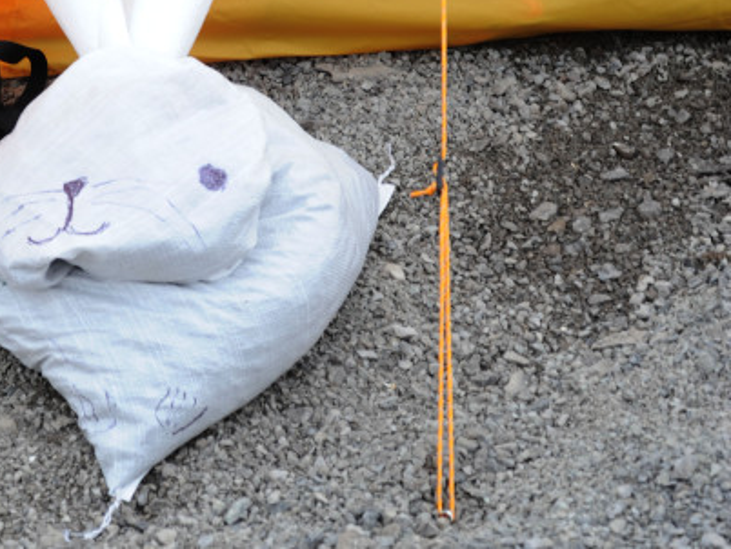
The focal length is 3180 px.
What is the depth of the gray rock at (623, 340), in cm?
296.1
